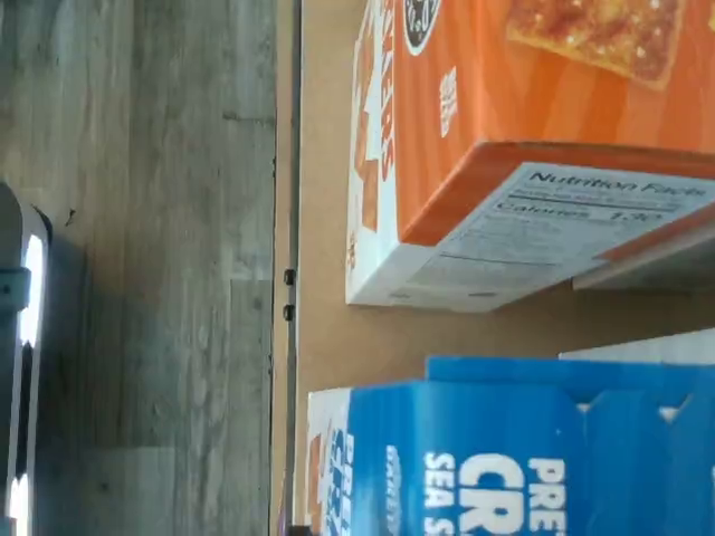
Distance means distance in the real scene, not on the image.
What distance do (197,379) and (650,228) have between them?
900 millimetres

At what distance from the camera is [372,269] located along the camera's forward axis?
0.250 meters

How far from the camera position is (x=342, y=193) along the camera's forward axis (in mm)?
339

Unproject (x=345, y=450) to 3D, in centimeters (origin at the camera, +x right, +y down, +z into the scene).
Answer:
(-0.6, 4.6, 18.2)

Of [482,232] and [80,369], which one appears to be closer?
[482,232]

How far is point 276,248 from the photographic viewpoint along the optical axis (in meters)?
0.990

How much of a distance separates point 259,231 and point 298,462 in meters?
0.772

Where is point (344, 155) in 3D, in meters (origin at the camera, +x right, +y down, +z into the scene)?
(-0.011, -0.063, 0.342)

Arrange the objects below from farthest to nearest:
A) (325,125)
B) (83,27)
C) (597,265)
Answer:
(83,27) → (325,125) → (597,265)

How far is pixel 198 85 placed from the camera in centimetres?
108.0

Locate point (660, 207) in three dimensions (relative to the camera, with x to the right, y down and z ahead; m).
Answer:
(0.068, -0.017, 0.156)

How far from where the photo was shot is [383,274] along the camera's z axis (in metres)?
0.250

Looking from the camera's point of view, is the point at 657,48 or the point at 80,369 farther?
the point at 80,369

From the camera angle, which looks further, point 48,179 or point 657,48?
point 48,179

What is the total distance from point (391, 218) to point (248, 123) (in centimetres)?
92.2

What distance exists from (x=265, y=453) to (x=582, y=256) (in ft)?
2.813

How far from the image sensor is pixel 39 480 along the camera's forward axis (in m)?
0.940

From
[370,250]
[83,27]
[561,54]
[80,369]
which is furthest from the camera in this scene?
[83,27]

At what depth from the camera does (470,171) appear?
0.140 metres

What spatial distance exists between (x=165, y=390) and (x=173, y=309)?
11.9 centimetres

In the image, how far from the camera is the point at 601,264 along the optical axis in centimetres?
21.3

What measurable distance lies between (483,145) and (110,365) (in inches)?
37.53

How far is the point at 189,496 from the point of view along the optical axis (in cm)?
96.5
